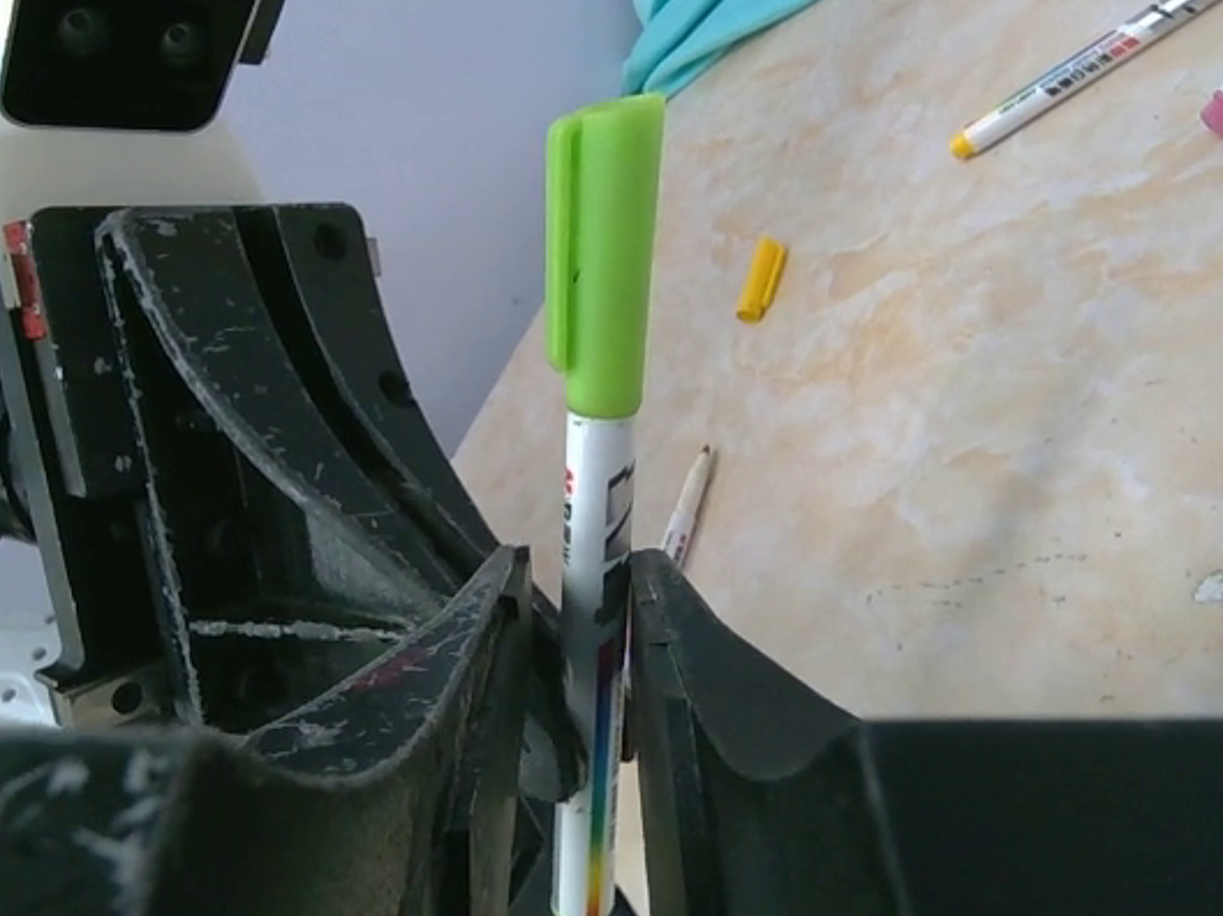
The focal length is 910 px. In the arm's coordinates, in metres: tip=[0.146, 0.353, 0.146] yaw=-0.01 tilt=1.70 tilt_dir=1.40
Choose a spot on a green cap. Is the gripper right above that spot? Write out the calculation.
Green cap: pixel (606, 144)
Where the gripper would land: (1036, 855)
Offset right in the image ≈ 0.056 m (measured parallel to the ground, though from here the point appears left of the landing spot)
Offset up in the image ≈ 0.009 m
Image right, in the arm's axes = (cos(yaw), sin(yaw)) = (cos(-0.01), sin(-0.01)) = (1.000, -0.010)
Image up, in the arm's axes = (-sin(yaw), cos(yaw)) = (0.010, 1.000)
Move = offset right × image right + offset up × image up = 0.056 × (1.000, -0.010) + 0.009 × (0.010, 1.000) = (0.056, 0.008) m
Goal = tip + move = (0.146, 0.353) + (0.056, 0.008) = (0.202, 0.361) m
Distance to move = √(0.056² + 0.008²) = 0.057 m
Lined up (within 0.02 m)? 0.057 ≥ 0.02, so no
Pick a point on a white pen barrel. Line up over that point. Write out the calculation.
White pen barrel: pixel (599, 445)
Where the gripper would land: (1036, 855)
Offset right in the image ≈ 0.026 m (measured parallel to the ground, though from here the point appears left of the landing spot)
Offset up in the image ≈ -0.002 m
Image right, in the arm's axes = (cos(yaw), sin(yaw)) = (cos(-0.01), sin(-0.01)) = (1.000, -0.010)
Image up, in the arm's axes = (-sin(yaw), cos(yaw)) = (0.010, 1.000)
Move = offset right × image right + offset up × image up = 0.026 × (1.000, -0.010) + (-0.002) × (0.010, 1.000) = (0.026, -0.002) m
Goal = tip + move = (0.146, 0.353) + (0.026, -0.002) = (0.172, 0.351) m
Distance to move = √(0.026² + (-0.002)²) = 0.026 m
Lined up before moving (within 0.02 m)? 0.026 ≥ 0.02, so no
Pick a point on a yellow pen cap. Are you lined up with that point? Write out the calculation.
Yellow pen cap: pixel (771, 255)
Where the gripper would land: (1036, 855)
Offset right in the image ≈ -0.002 m
Offset up in the image ≈ 0.280 m
Image right, in the arm's axes = (cos(yaw), sin(yaw)) = (cos(-0.01), sin(-0.01)) = (1.000, -0.010)
Image up, in the arm's axes = (-sin(yaw), cos(yaw)) = (0.010, 1.000)
Move = offset right × image right + offset up × image up = -0.002 × (1.000, -0.010) + 0.280 × (0.010, 1.000) = (0.001, 0.280) m
Goal = tip + move = (0.146, 0.353) + (0.001, 0.280) = (0.147, 0.633) m
Distance to move = √(0.001² + 0.280²) = 0.280 m
Lined up (within 0.02 m)? 0.280 ≥ 0.02, so no
